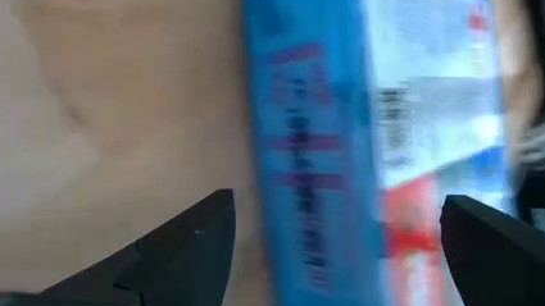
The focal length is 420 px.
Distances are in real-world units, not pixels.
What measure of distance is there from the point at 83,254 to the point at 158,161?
3.9 centimetres

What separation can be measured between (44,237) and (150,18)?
81 millimetres

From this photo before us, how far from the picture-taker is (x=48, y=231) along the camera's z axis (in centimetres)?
12.7

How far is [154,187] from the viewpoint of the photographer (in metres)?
0.153

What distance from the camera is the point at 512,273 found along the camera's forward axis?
2.92 inches

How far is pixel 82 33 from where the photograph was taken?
13.5 centimetres

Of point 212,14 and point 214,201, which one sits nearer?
point 214,201

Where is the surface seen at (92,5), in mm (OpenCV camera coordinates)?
(-58, -48, 137)

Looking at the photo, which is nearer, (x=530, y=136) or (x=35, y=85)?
(x=35, y=85)

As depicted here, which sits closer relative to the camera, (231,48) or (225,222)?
(225,222)

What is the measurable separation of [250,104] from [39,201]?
9.3cm

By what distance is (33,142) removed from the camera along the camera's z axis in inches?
4.90

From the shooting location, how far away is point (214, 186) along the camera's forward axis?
174mm

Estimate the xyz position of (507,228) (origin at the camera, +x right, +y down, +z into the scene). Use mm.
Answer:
(46, 15, 79)

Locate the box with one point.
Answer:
[375,132]

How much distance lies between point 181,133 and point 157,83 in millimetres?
21

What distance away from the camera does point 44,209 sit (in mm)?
127

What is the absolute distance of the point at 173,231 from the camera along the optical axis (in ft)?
0.270
